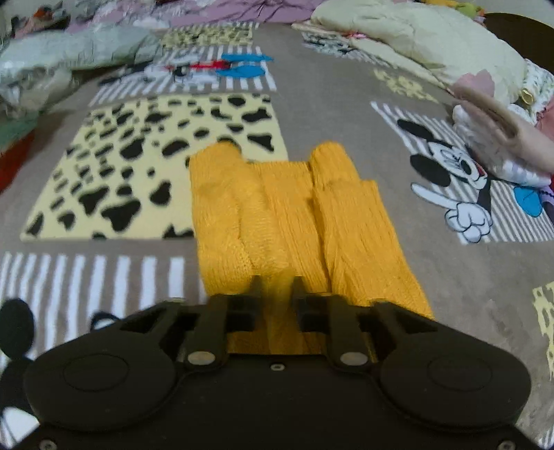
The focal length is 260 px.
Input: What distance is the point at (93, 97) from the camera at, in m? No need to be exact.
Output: Roughly 0.35 metres from the viewpoint.
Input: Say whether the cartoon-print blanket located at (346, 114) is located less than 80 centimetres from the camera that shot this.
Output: Yep
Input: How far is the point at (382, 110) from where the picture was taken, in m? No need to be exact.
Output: 0.38 metres, roughly.
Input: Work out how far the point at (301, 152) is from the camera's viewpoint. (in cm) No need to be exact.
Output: Maybe 28 centimetres.
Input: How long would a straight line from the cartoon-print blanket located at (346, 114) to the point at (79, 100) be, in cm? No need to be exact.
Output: Roughly 50 centimetres in a straight line.
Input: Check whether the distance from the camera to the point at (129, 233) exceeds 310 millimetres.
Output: Nope
